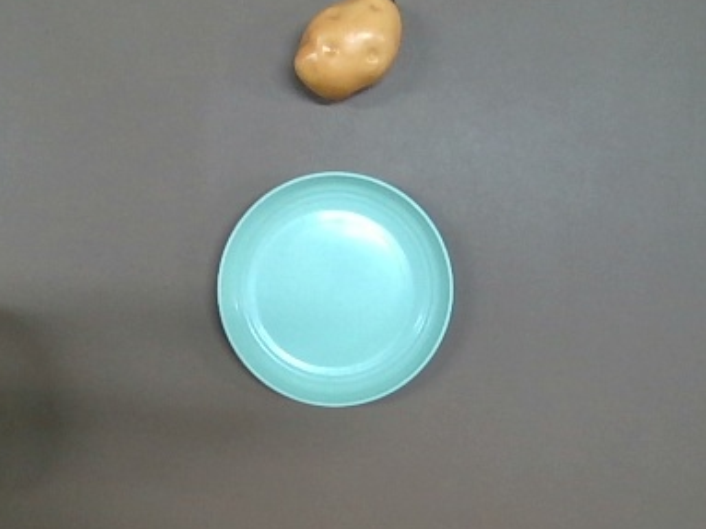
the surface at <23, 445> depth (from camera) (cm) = 62.1
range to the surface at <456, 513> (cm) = 64.0
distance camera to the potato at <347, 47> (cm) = 56.1
